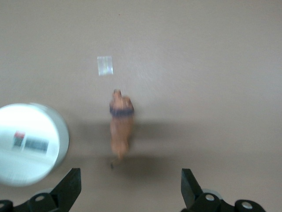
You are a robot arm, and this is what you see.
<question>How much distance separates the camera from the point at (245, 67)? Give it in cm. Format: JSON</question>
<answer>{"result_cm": 29.2}</answer>
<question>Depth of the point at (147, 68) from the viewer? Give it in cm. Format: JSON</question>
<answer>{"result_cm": 28.6}</answer>
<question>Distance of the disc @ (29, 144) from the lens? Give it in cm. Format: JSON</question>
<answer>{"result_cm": 25.9}</answer>
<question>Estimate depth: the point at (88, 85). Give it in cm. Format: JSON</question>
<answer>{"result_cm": 28.4}</answer>
